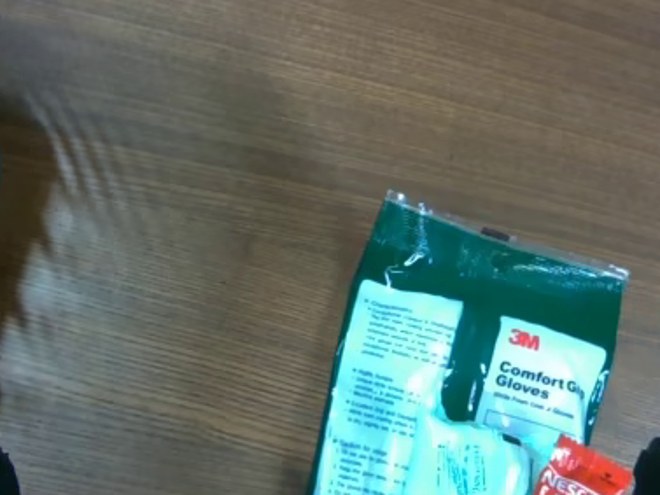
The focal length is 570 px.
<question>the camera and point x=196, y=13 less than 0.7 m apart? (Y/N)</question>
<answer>Y</answer>
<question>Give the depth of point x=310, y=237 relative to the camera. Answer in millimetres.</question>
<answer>296 mm</answer>
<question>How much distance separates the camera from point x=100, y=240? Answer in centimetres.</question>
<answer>28.2 cm</answer>
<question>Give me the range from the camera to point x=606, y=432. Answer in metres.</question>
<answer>0.289 m</answer>
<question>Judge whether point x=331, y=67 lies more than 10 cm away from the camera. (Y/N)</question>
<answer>Y</answer>
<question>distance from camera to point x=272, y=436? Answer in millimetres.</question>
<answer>268 mm</answer>
